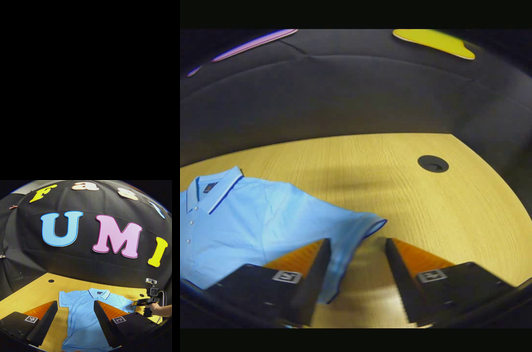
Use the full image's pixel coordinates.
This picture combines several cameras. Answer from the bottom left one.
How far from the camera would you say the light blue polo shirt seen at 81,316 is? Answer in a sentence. The z-distance from the camera to the light blue polo shirt seen at 81,316 is 303 millimetres.
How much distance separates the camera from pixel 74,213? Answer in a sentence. The distance from the camera to pixel 74,213 is 406 millimetres.
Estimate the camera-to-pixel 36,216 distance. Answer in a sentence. The range from the camera to pixel 36,216 is 411 millimetres.
